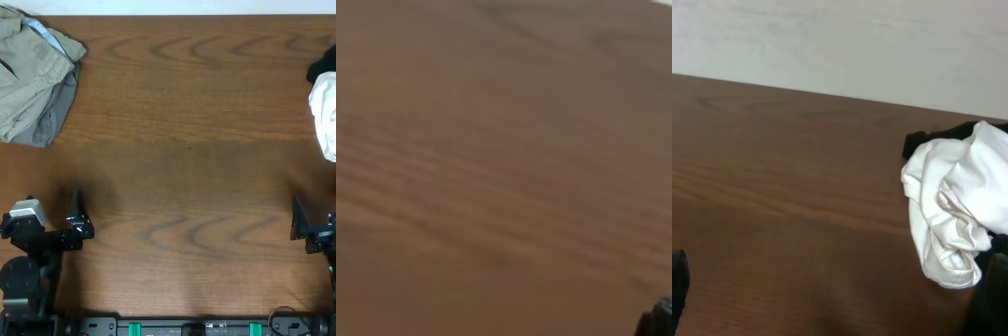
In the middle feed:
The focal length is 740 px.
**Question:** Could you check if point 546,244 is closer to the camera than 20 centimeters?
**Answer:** no

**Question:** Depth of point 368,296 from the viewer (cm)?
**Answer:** 31.1 centimeters

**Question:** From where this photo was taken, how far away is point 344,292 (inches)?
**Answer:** 12.0 inches

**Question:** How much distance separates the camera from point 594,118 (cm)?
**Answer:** 50.0 centimeters

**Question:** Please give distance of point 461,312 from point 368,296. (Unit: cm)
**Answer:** 4.1 centimeters

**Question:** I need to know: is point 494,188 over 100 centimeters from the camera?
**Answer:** no

